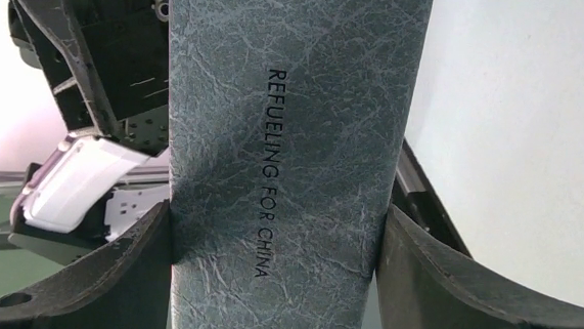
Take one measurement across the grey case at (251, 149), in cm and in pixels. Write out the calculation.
Real span ≈ 6.0 cm
Opposite edges: (170, 149), (397, 151)
Span in the image = √((397 - 170)² + (151 - 149)²) = 227 px
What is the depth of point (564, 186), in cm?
27.2
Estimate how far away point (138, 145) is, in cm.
36.4
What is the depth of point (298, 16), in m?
0.105
